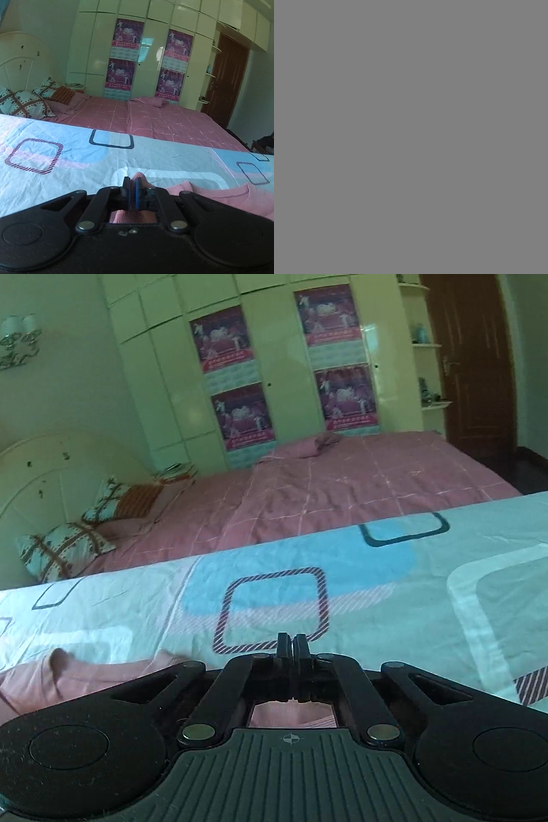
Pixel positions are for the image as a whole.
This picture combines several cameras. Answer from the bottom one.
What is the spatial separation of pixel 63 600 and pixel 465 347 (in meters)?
3.14

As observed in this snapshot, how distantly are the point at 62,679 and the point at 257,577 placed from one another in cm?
25.8

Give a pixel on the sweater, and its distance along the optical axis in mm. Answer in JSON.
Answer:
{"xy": [93, 679], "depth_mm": 263}

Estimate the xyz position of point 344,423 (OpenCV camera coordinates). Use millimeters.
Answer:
(491, -891, 2080)

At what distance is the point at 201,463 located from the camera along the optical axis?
234.3 centimetres

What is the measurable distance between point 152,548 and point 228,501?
0.43 m

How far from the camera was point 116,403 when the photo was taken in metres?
1.90

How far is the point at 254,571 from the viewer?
0.35 meters

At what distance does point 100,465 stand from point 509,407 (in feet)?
11.25

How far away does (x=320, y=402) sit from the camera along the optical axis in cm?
202.9

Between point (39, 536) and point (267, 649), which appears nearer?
point (267, 649)

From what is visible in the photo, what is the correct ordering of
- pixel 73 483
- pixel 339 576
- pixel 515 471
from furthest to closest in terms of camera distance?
pixel 515 471 > pixel 73 483 > pixel 339 576

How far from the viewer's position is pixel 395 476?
3.413ft

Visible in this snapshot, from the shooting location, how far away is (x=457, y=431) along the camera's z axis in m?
2.38

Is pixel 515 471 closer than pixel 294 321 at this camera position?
No

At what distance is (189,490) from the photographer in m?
1.78

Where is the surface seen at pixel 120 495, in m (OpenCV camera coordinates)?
(-0.868, -0.307, 1.621)

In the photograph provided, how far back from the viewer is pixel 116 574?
0.45m
